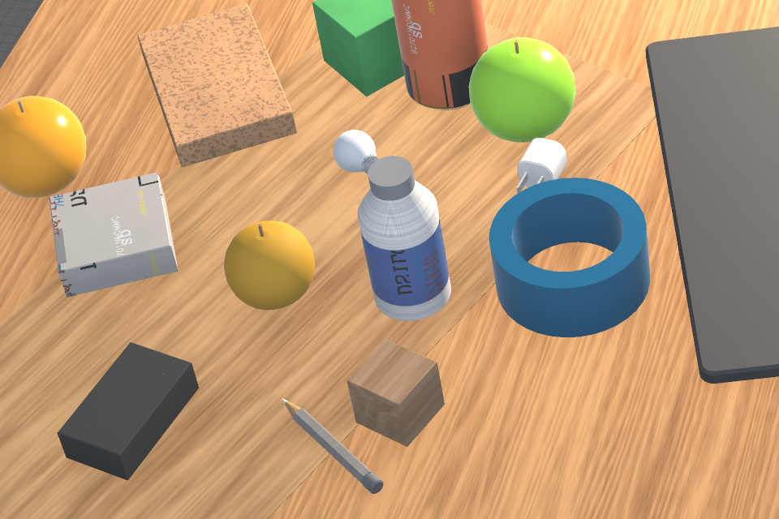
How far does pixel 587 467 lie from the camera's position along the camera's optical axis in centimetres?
144.6

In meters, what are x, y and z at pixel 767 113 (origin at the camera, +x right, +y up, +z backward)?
(0.275, 0.106, -1.641)

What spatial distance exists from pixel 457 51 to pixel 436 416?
311mm

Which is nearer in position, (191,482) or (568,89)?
(191,482)

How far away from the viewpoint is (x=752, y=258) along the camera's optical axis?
5.053 ft

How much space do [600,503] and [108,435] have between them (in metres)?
0.327

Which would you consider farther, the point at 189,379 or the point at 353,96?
the point at 353,96

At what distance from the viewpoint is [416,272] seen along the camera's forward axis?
1527 mm

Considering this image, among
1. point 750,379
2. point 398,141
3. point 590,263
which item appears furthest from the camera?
point 398,141

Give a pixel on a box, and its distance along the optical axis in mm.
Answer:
(216, 85), 1732 mm

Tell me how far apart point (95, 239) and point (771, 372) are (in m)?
0.492

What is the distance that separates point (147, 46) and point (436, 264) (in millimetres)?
372

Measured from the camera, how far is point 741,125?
5.367ft

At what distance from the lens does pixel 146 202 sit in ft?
5.385

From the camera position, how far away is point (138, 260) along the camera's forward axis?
1609mm

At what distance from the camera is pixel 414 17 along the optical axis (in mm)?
1646

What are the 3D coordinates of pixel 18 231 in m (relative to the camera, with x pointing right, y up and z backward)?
(-0.277, 0.021, -1.679)

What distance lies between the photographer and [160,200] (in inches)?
64.59
